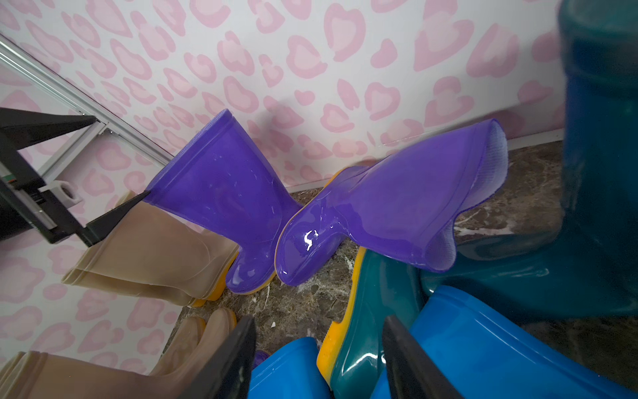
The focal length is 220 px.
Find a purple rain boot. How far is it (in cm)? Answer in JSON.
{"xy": [393, 204], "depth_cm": 24.8}
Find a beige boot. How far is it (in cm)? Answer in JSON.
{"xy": [156, 259], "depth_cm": 44.6}
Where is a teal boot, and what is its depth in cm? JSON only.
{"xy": [568, 273], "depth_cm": 17.0}
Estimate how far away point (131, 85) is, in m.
0.489
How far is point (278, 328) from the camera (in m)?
0.407
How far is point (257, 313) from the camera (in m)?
0.456
